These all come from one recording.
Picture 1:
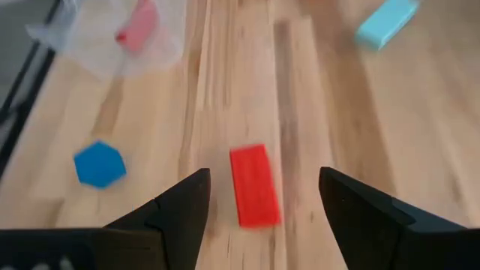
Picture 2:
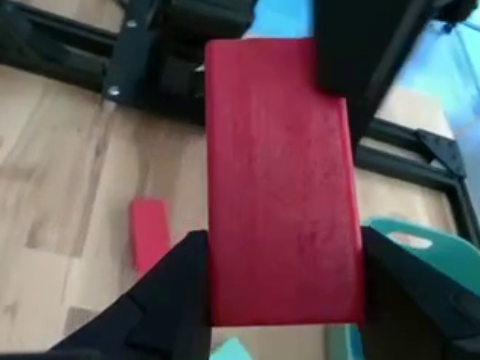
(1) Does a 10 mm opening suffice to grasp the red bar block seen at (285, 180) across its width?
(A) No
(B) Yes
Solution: A
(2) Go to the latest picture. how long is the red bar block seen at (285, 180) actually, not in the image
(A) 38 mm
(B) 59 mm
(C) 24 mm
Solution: B
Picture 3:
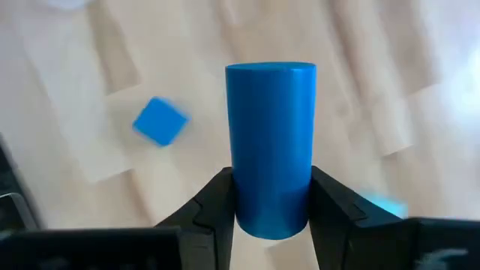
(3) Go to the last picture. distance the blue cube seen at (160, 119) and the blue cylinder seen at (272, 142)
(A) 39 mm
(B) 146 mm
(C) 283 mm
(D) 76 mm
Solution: B
